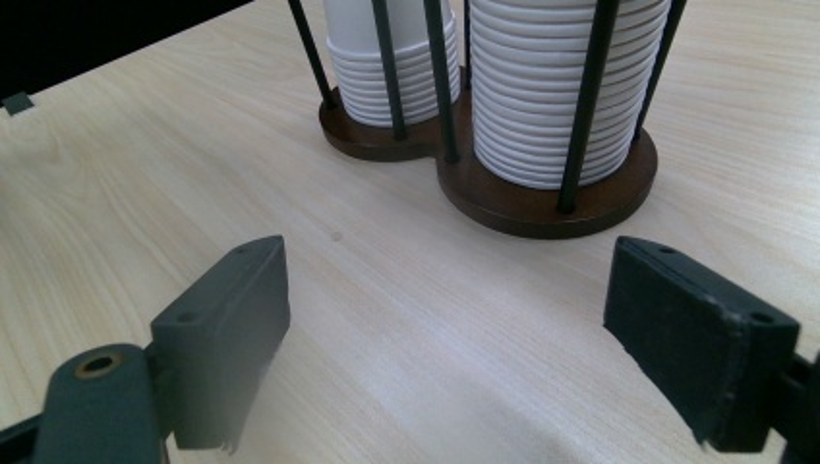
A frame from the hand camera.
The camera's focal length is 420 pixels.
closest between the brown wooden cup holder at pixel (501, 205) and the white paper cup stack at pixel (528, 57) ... white paper cup stack
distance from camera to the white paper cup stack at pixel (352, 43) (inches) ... 8.6
